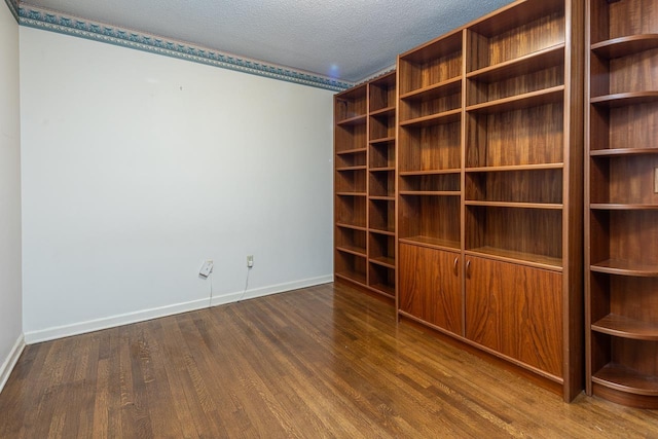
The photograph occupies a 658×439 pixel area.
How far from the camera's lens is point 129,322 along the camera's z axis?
9.97 feet

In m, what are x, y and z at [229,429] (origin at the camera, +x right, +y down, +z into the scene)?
(-0.50, 1.05, 1.70)

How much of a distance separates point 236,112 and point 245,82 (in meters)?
0.34

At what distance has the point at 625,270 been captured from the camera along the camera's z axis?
5.77 ft

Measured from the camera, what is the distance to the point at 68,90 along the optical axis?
107 inches

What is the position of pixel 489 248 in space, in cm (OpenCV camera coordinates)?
(119, 21, 252)

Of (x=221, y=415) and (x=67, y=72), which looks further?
(x=67, y=72)

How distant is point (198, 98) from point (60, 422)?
107 inches

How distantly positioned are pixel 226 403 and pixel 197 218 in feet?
6.35

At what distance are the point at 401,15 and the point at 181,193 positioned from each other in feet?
8.18

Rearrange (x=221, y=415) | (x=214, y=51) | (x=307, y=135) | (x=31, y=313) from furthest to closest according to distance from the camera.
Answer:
(x=307, y=135) > (x=214, y=51) > (x=31, y=313) > (x=221, y=415)

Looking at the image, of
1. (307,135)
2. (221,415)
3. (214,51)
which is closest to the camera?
(221,415)

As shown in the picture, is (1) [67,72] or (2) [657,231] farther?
(1) [67,72]

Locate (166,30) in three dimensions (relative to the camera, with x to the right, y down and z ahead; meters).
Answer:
(-1.42, -1.65, 2.96)

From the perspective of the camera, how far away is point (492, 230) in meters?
2.58

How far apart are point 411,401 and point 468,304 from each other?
85 centimetres

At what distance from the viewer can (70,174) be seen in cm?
276

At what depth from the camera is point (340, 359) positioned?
238 cm

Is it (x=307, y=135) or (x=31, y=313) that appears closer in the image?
(x=31, y=313)

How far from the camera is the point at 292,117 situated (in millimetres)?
3926

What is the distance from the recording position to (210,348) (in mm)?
2574

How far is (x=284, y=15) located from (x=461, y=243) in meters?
2.24

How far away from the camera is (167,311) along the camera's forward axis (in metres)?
3.23
